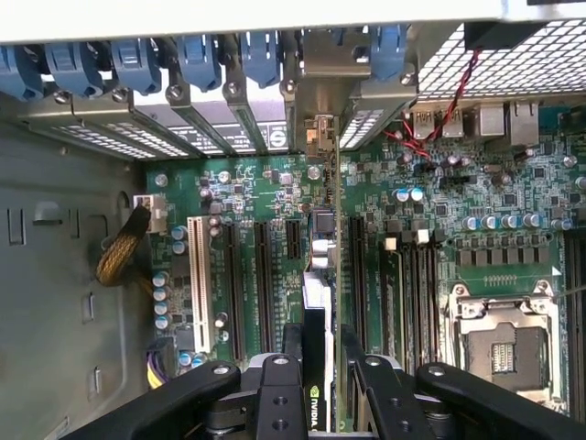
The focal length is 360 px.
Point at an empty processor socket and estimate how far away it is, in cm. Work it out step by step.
Location: (504, 348)
Edge pixels: (452, 340), (558, 346)
Apparent span = sqrt((558 - 452)^2 + (346 - 340)^2) = 106 px
Real span: about 7.2 cm
Distance from the camera = focal length * real span / apparent span = 360 * 7.2 / 106 = 24.5 cm
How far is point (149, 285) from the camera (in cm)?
23.6
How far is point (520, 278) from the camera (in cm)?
23.9
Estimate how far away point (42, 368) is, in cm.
14.5
